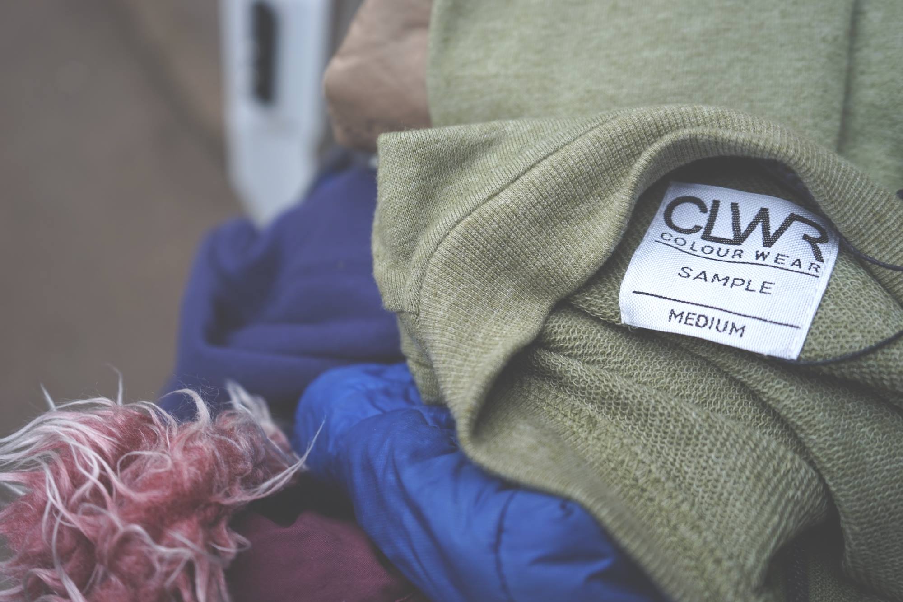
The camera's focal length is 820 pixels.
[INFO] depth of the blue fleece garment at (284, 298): 30.2cm
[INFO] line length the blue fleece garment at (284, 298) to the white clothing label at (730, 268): 16.4cm
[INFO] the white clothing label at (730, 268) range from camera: 20.2cm
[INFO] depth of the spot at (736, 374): 20.2cm
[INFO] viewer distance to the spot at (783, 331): 19.4cm
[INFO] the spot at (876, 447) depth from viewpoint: 19.5cm
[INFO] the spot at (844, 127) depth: 24.5cm
